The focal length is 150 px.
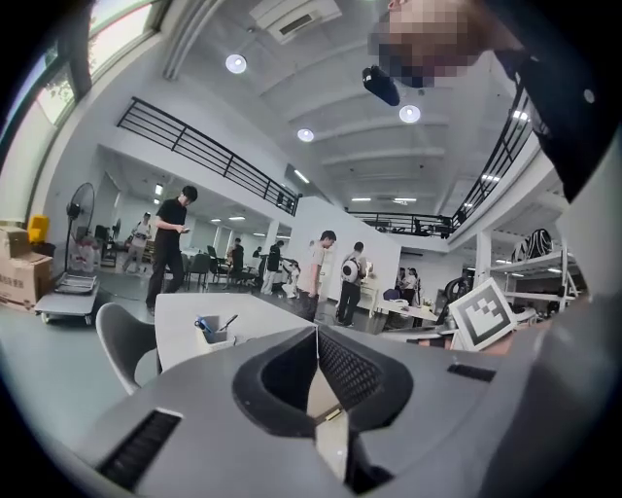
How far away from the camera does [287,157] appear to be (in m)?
5.106

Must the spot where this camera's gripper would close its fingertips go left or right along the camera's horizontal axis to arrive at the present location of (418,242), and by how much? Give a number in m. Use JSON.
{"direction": "right", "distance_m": 3.614}

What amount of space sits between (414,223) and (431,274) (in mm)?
2186

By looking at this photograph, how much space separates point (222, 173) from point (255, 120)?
7.309 feet

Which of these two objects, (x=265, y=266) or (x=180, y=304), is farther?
(x=265, y=266)

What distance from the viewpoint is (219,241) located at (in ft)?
20.240

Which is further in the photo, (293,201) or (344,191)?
(344,191)

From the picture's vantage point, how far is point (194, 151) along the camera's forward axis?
8.710 feet

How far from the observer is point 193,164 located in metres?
2.600

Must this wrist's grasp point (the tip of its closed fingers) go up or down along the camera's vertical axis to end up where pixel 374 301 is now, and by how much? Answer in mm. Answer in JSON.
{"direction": "down", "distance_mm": 1288}

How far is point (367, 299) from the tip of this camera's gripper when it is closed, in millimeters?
4275

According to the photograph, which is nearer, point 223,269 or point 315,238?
point 223,269

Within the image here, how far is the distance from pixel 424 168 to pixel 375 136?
260.6 cm

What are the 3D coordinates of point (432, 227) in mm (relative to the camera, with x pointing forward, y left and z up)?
(4720, -4640, 894)

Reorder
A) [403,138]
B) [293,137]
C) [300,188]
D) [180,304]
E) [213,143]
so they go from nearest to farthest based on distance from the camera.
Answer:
[180,304]
[213,143]
[403,138]
[293,137]
[300,188]

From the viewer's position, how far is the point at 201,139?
8.802ft

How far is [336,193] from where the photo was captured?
27.261ft

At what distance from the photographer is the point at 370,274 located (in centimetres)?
393.0

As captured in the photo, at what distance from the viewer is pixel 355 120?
3.962 meters

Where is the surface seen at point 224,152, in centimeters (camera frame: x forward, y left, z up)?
(327.3, 244.5, 272.8)

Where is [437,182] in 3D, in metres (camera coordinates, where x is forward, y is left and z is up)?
(5.250, -5.810, 3.164)

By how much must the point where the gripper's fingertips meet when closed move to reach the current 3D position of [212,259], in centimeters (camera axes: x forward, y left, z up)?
(282.5, 228.1, -15.1)

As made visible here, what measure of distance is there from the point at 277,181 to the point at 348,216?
2.889 metres

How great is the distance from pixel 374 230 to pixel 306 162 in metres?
4.346

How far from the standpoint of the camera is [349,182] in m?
7.358

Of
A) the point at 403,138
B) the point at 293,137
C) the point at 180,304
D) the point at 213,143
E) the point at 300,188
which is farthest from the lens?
the point at 300,188

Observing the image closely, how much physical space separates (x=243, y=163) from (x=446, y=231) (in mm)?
7222
